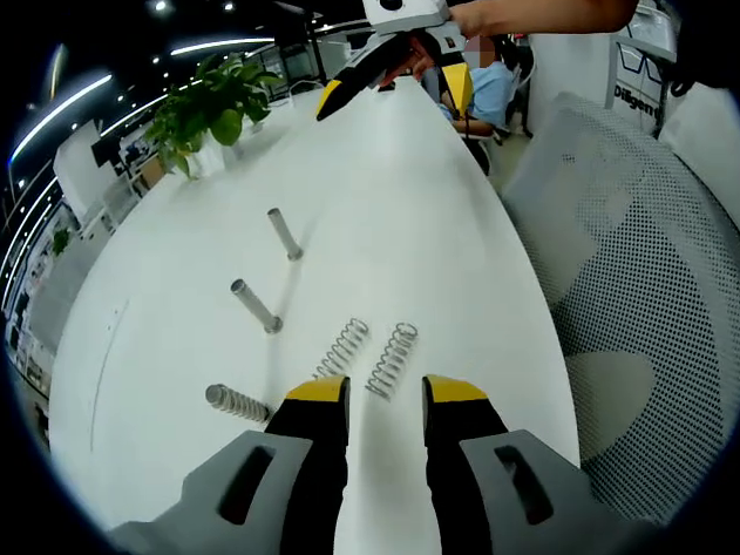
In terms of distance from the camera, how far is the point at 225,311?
0.218 m

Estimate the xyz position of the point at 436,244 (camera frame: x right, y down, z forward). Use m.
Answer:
(0.063, -0.031, 0.227)

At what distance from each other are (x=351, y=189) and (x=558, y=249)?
260 mm

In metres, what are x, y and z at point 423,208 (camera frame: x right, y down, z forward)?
(0.060, -0.077, 0.266)

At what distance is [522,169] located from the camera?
228 millimetres

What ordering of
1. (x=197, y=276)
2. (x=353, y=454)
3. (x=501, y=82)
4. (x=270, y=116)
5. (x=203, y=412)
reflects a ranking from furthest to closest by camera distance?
(x=270, y=116) → (x=501, y=82) → (x=197, y=276) → (x=203, y=412) → (x=353, y=454)

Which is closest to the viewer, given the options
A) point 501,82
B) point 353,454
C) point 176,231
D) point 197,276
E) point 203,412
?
point 353,454

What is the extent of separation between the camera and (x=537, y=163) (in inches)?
8.03

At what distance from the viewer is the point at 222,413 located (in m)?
0.152

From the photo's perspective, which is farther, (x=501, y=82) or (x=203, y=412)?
(x=501, y=82)

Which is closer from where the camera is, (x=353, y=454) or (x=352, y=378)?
(x=353, y=454)

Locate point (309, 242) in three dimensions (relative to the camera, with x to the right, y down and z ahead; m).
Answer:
(-0.066, -0.038, 0.260)

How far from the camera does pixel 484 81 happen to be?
0.635 m

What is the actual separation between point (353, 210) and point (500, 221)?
0.166 metres

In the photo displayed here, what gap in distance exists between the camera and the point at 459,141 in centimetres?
38.3

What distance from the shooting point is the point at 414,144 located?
0.387 metres

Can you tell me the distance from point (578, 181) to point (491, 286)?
5.51 inches

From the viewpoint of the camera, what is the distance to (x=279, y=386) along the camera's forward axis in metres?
0.164

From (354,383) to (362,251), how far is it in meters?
0.124

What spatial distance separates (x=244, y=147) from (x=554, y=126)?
77.3 centimetres

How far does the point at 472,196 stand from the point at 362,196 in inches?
5.29

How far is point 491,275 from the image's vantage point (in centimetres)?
19.5

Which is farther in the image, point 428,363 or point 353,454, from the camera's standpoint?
point 428,363
